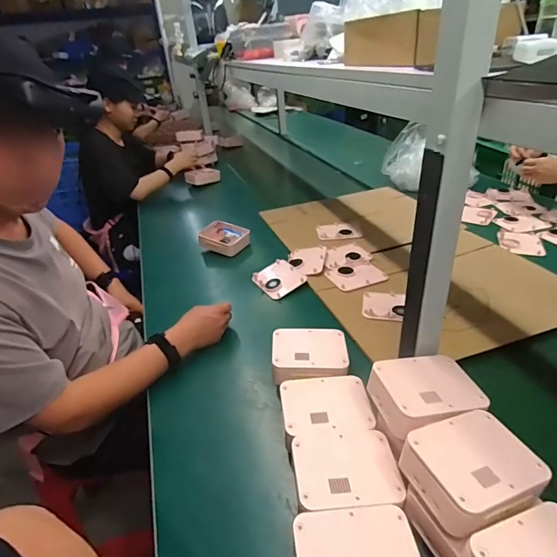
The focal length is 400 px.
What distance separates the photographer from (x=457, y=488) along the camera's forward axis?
39.0 centimetres

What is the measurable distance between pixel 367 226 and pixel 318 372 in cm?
64.2

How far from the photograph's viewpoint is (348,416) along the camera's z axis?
555 millimetres

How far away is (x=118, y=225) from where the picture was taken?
1663 millimetres

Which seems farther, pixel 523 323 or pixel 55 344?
pixel 523 323

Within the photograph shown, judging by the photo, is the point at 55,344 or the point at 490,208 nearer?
the point at 55,344

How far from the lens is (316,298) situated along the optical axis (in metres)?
0.880

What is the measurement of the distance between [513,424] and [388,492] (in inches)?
12.40

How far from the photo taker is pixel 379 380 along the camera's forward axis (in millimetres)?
527

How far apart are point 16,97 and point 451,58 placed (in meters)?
0.499

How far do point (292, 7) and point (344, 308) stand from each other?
1.830m

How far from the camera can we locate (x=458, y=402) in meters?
0.486

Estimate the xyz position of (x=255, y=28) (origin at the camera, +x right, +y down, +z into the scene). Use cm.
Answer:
(-8.0, -86.6, 136.7)

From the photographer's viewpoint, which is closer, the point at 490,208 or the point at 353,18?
the point at 353,18

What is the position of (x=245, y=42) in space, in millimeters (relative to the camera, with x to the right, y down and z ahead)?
(-113, -799, 1337)

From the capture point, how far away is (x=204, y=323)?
757 mm

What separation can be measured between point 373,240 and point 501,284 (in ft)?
1.103

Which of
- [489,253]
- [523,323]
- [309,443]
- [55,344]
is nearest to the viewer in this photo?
[309,443]

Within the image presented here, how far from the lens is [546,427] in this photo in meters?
0.616

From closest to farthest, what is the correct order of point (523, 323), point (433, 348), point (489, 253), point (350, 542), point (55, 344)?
point (350, 542), point (433, 348), point (55, 344), point (523, 323), point (489, 253)

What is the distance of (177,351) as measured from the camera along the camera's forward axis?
72.6cm

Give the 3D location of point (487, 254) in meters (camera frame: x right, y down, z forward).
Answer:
(0.492, -0.057, 0.932)

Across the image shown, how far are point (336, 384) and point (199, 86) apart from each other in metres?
1.910
